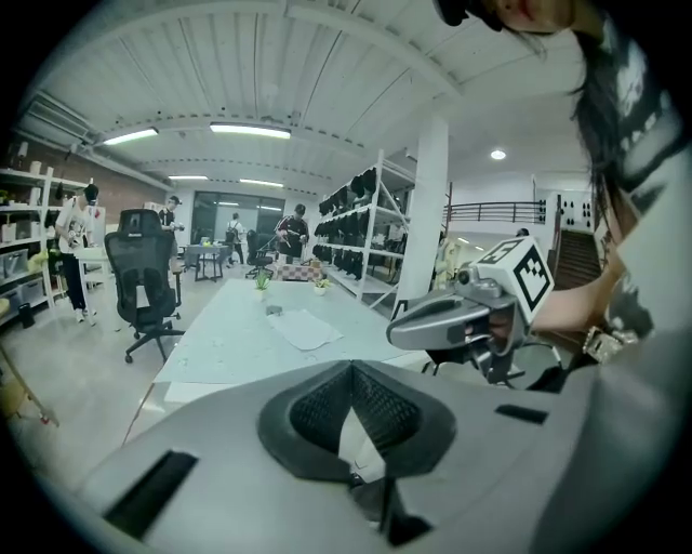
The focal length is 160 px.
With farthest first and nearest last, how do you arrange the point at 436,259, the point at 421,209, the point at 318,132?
1. the point at 318,132
2. the point at 436,259
3. the point at 421,209

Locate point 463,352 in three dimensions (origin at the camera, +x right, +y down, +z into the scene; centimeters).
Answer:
(13.7, 8.8, 16.0)

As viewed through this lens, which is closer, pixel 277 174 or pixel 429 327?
pixel 429 327

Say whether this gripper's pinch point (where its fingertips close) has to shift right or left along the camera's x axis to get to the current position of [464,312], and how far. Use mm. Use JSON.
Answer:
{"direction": "right", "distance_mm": 110}

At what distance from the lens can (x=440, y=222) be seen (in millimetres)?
1541

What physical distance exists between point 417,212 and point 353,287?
3.439 ft

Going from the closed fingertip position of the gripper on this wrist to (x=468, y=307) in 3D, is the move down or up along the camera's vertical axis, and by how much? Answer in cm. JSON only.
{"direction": "up", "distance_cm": 2.2}

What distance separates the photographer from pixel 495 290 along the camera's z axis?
133 mm

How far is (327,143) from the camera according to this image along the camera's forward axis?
91.82 inches

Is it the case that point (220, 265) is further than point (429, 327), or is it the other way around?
point (220, 265)

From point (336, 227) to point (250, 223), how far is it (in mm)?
4356

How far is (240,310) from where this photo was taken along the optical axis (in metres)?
0.51

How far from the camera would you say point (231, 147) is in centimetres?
253.2

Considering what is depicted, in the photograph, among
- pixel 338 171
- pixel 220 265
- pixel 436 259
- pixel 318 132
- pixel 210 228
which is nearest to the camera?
pixel 436 259

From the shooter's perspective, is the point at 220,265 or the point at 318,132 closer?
the point at 318,132

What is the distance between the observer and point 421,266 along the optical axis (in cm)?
159.2

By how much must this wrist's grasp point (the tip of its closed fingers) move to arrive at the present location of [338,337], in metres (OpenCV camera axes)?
(-0.034, 0.116, 0.340)

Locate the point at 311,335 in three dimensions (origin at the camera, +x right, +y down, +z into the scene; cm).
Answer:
(-10.2, 16.4, 43.9)

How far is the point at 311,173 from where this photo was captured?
4.02 m

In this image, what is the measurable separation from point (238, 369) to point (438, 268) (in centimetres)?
193.8

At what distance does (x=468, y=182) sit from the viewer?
466.3 centimetres

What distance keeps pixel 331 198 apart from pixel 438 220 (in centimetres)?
171.9

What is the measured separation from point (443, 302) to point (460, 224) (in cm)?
728.4

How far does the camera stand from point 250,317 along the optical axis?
18.71 inches

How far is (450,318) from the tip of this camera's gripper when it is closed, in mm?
99

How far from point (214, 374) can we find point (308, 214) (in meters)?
5.83

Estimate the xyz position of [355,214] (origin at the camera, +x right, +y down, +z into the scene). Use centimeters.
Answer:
(8.0, -71.1, 174.6)
